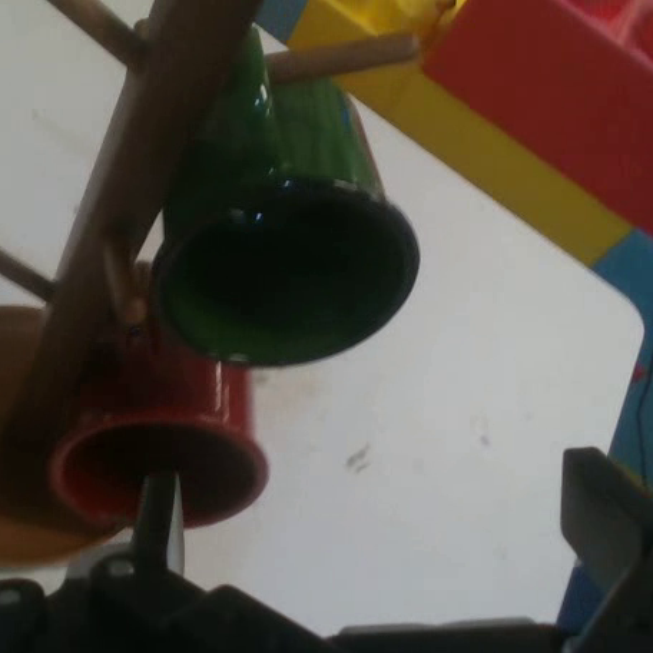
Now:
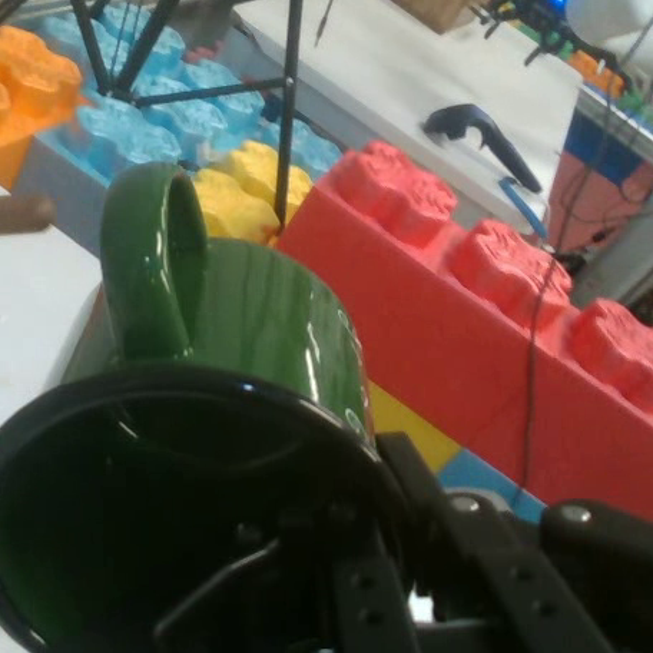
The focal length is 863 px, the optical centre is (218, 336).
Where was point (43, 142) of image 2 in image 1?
out of view
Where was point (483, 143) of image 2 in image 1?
out of view
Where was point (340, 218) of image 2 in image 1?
out of view
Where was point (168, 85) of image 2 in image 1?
out of view
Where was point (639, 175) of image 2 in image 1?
out of view
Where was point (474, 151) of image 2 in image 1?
out of view
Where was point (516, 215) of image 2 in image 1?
out of view
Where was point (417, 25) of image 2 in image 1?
out of view
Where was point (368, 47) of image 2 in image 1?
out of view
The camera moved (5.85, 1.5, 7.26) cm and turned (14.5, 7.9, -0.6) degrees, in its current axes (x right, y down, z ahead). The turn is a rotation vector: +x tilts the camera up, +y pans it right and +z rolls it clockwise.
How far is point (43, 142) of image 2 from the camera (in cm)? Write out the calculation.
Same point in image 1: out of view, so can't triangulate
Depth by eye ≈ 103.2 cm
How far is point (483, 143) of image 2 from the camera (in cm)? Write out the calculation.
Same point in image 1: out of view, so can't triangulate
Depth by eye ≈ 156.1 cm
